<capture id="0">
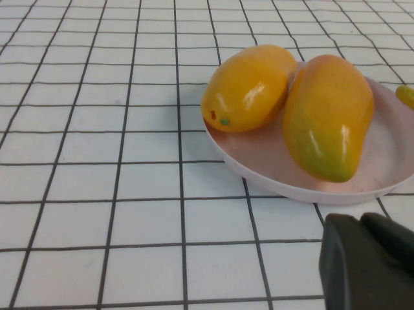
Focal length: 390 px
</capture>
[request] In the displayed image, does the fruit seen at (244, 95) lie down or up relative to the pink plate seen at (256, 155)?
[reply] up
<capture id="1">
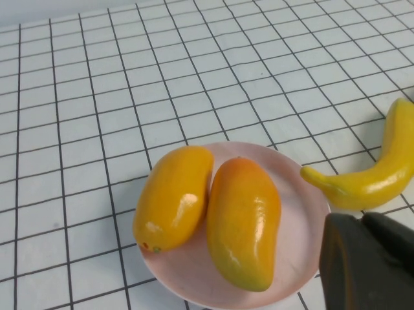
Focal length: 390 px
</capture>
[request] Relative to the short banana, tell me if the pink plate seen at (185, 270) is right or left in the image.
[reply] left
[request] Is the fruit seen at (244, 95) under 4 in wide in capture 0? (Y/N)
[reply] Y
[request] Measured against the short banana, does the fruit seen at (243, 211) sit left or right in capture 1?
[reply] left
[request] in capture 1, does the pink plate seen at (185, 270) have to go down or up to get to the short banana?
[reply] up
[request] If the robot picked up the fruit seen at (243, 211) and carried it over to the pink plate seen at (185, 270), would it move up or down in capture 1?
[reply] down
